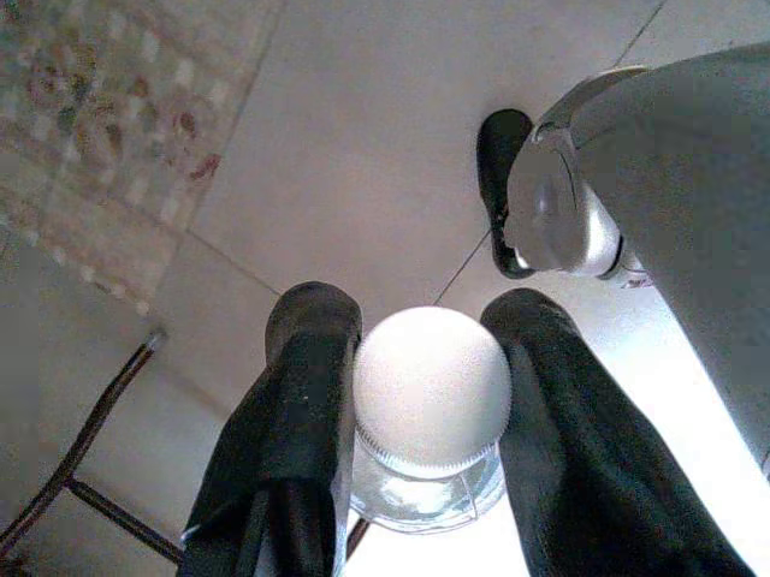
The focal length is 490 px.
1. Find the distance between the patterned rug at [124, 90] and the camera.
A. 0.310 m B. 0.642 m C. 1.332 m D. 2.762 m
B
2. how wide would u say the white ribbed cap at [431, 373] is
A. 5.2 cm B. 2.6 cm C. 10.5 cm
B
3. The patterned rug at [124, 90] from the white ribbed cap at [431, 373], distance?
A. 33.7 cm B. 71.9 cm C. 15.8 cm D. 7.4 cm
B
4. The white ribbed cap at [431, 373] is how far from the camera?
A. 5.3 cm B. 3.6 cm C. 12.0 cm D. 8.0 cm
D
